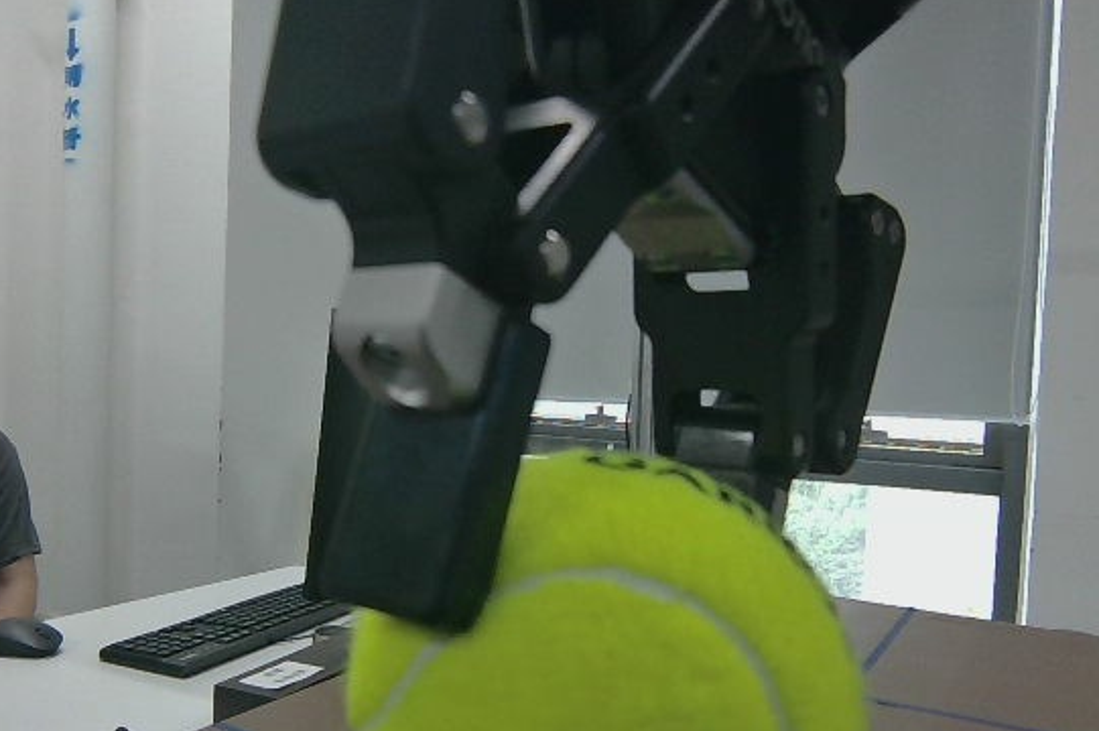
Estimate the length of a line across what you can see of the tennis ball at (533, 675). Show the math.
True size ~ 6.1 cm
Opposite edges: (348, 675), (860, 675)
Size in pixels = 860 - 348 = 512 px
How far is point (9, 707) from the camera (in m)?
1.016
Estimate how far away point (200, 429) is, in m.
2.343
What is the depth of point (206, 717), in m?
1.016
